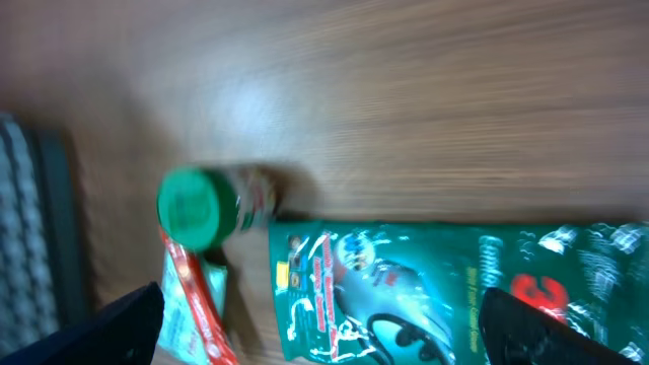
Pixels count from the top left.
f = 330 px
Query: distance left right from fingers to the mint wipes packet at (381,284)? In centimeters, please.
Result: Measured left/right from the fingertips, the mint wipes packet at (381,284) sits 4.9cm to the right.
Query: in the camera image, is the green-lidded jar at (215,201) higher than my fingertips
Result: Yes.
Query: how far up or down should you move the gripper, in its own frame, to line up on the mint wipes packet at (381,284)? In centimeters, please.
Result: The up/down offset of the mint wipes packet at (381,284) from the tool axis, in the gripper's own frame, is 11.8cm down.
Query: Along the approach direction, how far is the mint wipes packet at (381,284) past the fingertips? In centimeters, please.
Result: The approach-axis offset between the TCP and the mint wipes packet at (381,284) is 13.9cm.
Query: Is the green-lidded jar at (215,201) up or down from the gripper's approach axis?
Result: In the gripper frame, the vertical direction toward the green-lidded jar at (215,201) is down.
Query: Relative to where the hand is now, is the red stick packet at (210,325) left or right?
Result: From the hand's current position, the red stick packet at (210,325) is to the left.
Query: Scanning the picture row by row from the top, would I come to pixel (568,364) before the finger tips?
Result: No.
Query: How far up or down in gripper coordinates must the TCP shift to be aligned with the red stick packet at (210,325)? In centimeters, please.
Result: The TCP, moving up or down in the gripper's own frame to center on the red stick packet at (210,325), needs to go 19.3cm down.
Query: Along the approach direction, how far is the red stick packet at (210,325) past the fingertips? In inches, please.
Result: Measured along the approach axis, the fingertips are short of the red stick packet at (210,325) by 6.4in.
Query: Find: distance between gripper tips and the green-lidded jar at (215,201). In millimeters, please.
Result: From the fingertips, the distance to the green-lidded jar at (215,201) comes to 166mm.
